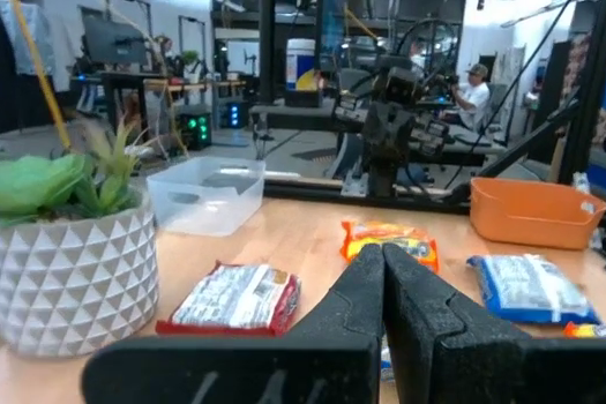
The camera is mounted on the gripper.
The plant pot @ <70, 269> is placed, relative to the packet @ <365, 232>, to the left in this shot.
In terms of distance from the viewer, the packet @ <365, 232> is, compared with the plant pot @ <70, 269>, farther.
